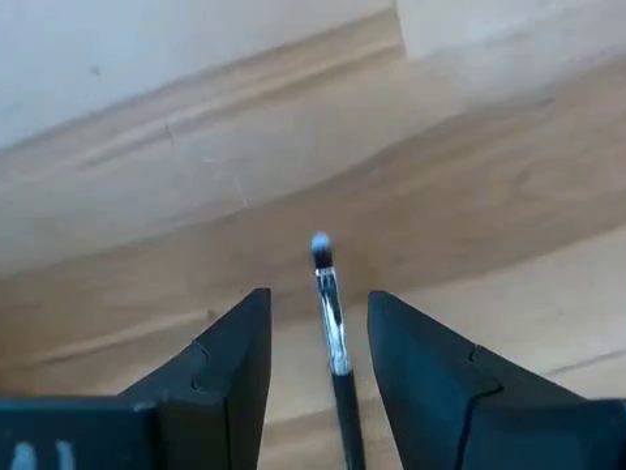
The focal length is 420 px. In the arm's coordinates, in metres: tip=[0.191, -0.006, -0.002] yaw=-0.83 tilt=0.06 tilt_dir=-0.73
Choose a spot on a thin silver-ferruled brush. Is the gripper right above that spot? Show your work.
Thin silver-ferruled brush: pixel (331, 325)
Spot straight below the gripper: (324, 307)
Gap right in the picture ≈ 0.002 m
Gap up in the picture ≈ -0.006 m
Picture right, in the arm's axes = (cos(yaw), sin(yaw)) = (cos(-0.83), sin(-0.83)) = (0.675, -0.738)
Picture up, in the arm's axes = (-sin(yaw), cos(yaw)) = (0.738, 0.675)
Move = gap right × picture right + gap up × picture up = 0.002 × (0.675, -0.738) + (-0.006) × (0.738, 0.675) = (-0.003, -0.006) m
Target = tip + move = (0.191, -0.006) + (-0.003, -0.006) = (0.188, -0.012) m
Distance to move = √((-0.003)² + (-0.006)²) = 0.007 m
Lined up (within 0.02 m)? 0.007 < 0.02, so yes
